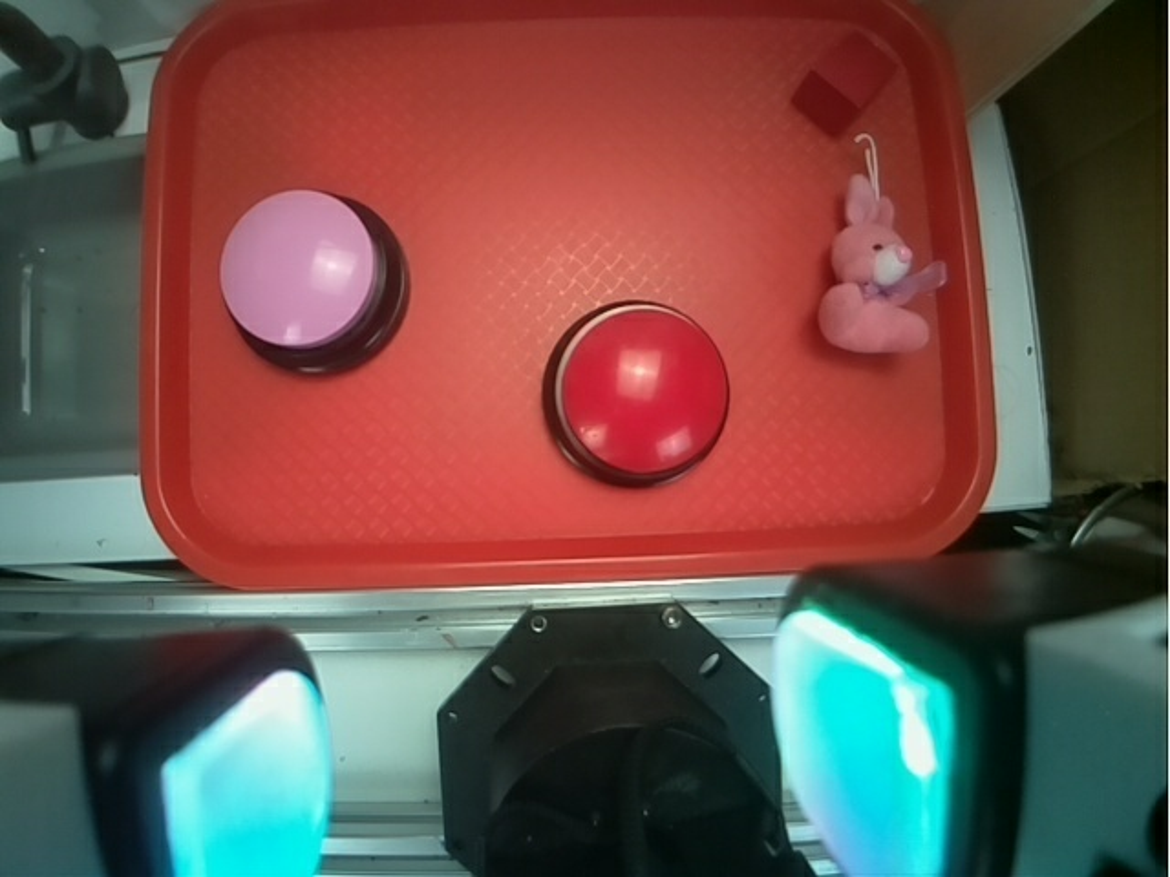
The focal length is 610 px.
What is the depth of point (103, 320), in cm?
29.7
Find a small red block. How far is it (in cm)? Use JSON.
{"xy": [841, 83], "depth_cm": 28.1}
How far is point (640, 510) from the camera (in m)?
0.294
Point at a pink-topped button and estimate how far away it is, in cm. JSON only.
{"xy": [300, 274], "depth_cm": 26.1}
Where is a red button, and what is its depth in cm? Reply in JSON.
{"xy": [640, 390], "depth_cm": 26.6}
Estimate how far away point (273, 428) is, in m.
0.294
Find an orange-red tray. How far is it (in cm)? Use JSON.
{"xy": [549, 110], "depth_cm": 30.4}
